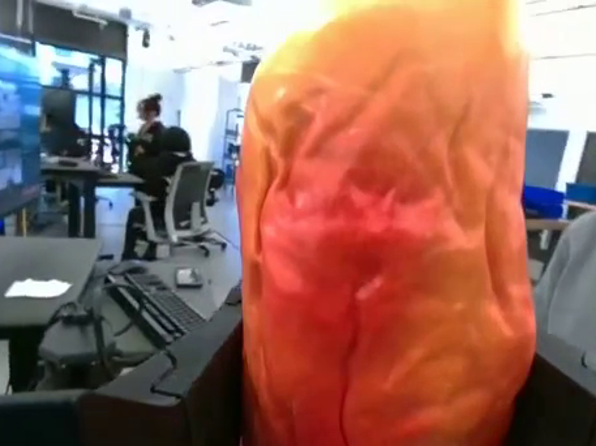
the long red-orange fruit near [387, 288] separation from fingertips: 4.7 cm.
